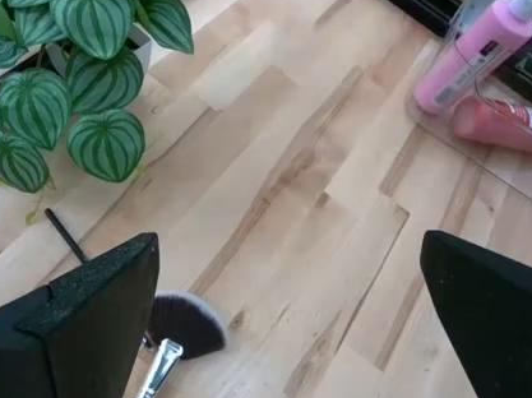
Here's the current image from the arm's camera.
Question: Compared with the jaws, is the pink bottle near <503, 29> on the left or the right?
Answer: right

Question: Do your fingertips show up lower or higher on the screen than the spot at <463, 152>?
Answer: lower

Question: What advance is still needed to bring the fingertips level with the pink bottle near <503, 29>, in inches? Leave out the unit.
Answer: 12.2

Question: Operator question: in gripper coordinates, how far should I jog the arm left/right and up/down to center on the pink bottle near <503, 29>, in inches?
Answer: 8.7 to the right and 2.1 up

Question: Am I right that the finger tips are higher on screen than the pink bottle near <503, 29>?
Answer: no

